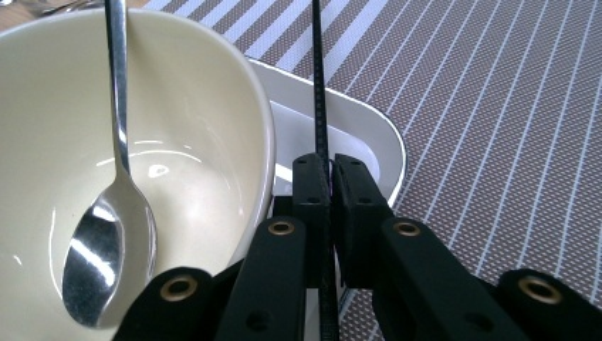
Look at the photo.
- distance camera the spot at x=92, y=172
- ~13.4 cm
- Which object, the cream ceramic bowl at x=185, y=141 or the steel spoon at x=114, y=233, has more distance to the camera?
- the cream ceramic bowl
- Identify the one closer to the camera: the spot at x=513, y=235 or the spot at x=446, y=117.
- the spot at x=513, y=235
- How far from the camera would you say the spot at x=66, y=313 is?
- ~11.3 cm
- Estimate how far from the lens the spot at x=30, y=198 is.
- ~12.1 cm
- what's the real distance the cream ceramic bowl at x=185, y=141 to the steel spoon at x=114, y=233
- ~4.8 cm
- I wonder if the spot at x=47, y=71 is further away from the camera than the spot at x=476, y=88.
- nope
